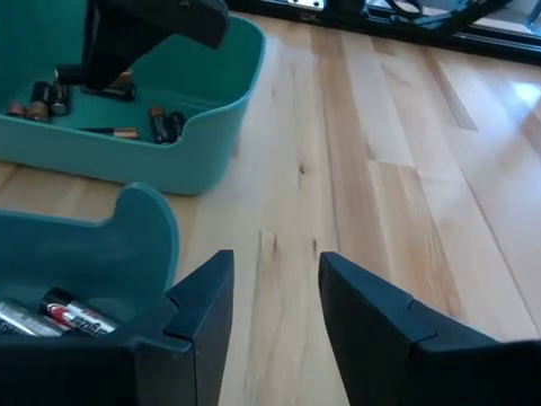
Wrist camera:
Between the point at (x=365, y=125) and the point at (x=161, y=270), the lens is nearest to the point at (x=161, y=270).
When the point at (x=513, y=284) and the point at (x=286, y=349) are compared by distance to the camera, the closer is the point at (x=286, y=349).
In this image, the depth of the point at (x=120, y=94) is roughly 30.5 cm.
